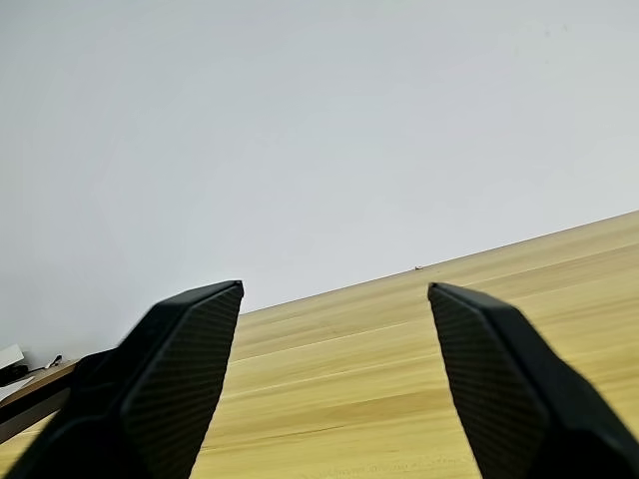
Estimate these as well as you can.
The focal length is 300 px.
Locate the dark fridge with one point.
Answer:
I can't see the dark fridge here.
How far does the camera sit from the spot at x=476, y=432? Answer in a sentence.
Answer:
From the lens, the spot at x=476, y=432 is about 72 millimetres away.
